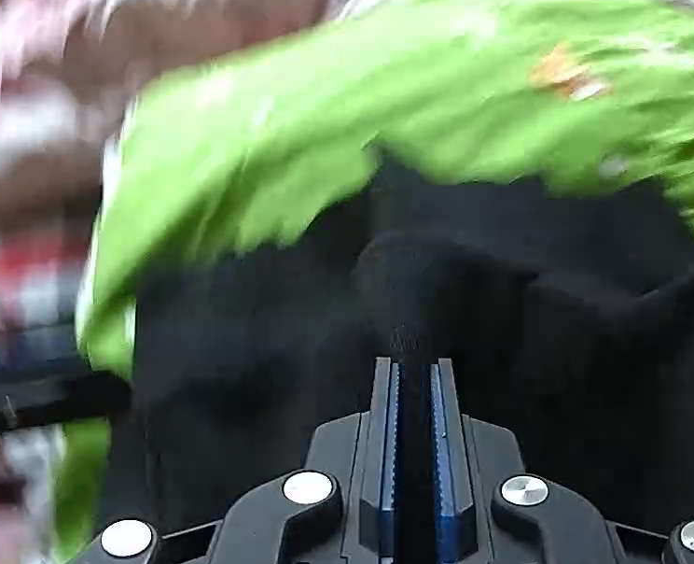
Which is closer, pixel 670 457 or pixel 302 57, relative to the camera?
pixel 670 457

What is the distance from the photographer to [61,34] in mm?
620

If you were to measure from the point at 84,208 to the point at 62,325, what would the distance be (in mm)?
158

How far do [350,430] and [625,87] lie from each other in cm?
24.6

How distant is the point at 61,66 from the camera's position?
62.6 centimetres

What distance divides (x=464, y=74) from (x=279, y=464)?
0.725ft

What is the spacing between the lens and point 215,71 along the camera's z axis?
419 millimetres

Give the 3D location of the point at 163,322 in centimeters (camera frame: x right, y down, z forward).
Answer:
(-8.0, 1.8, 24.5)

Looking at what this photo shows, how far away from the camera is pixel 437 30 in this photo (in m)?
0.339

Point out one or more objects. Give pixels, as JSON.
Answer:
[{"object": "pants", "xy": [406, 300]}]

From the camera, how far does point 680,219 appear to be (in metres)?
0.211

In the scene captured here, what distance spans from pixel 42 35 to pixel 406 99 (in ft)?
1.935

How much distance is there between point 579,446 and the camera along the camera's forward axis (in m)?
0.156

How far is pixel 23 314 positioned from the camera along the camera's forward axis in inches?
19.57

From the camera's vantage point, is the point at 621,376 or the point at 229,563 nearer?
the point at 229,563

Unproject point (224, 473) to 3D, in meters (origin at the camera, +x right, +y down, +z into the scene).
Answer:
(-0.041, 0.063, 0.181)

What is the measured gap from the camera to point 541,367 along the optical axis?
0.165 m

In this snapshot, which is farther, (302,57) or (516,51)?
(302,57)
